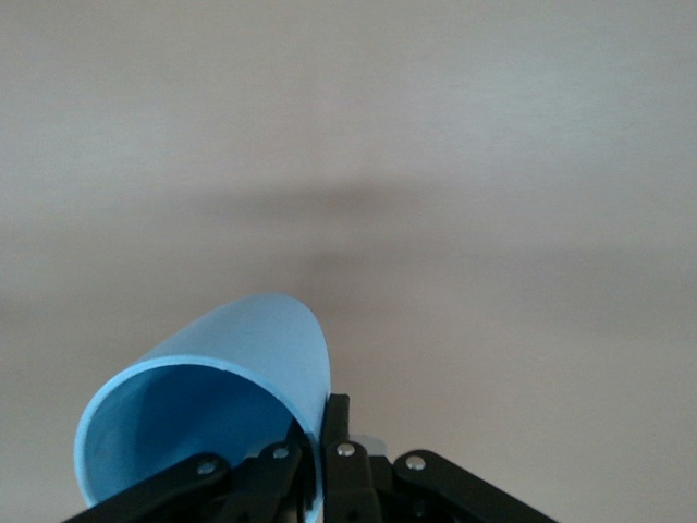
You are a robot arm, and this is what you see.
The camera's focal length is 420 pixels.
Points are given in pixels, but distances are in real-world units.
From the point at column 101, row 170, how far is the point at column 511, row 219? Roughly 40.0 cm
Identify the one closer to the camera: the cup located at column 206, row 402 or the point at column 511, row 219. The cup located at column 206, row 402
Please compute the straight-line distance between the cup located at column 206, row 402 and the point at column 390, row 227. Roughly 24.5 cm
depth of the point at column 615, row 430 Roughly 39.8 cm
Any idea how far the point at column 615, row 430 is from the point at column 581, row 90? Roughly 31.2 cm
For my depth test, please say which of the point at column 581, row 90 and the point at column 101, row 170 is the farther object. The point at column 101, row 170
depth of the point at column 390, row 227 Roughly 38.6 cm
Where along the depth axis is the point at column 640, row 211, counting from the camera? Roughly 34.5 cm
